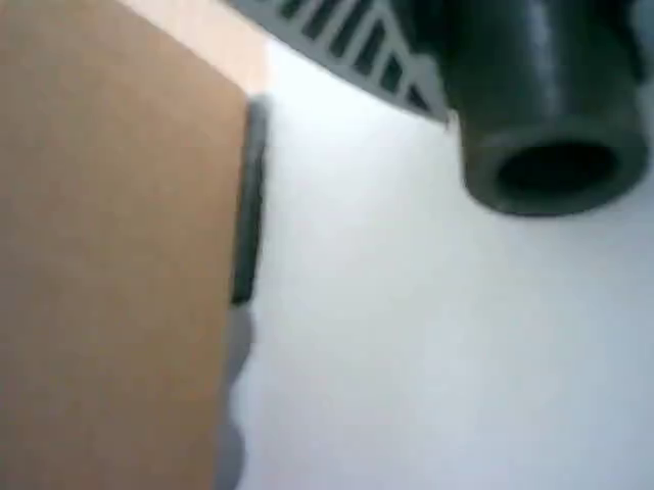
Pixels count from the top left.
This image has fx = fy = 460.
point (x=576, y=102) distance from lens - 6.6 centimetres
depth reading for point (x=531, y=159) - 8.4 centimetres
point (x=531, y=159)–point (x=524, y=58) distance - 2.1 centimetres
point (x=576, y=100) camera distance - 6.6 centimetres
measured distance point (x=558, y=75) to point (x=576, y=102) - 0.5 centimetres
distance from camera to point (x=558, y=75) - 6.7 centimetres
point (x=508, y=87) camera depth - 6.9 centimetres
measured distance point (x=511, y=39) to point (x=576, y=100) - 1.3 centimetres
